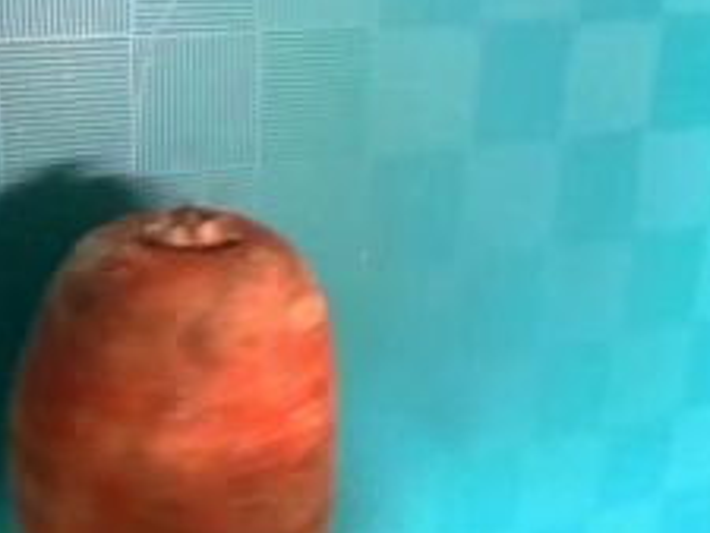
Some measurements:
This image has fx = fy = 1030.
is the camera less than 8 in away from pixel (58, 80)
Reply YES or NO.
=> YES
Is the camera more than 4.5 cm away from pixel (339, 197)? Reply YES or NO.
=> YES
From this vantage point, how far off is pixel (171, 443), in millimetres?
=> roughly 73 mm
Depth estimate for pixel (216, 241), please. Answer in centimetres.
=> roughly 7.9 cm
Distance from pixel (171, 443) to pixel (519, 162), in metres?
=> roughly 0.060 m
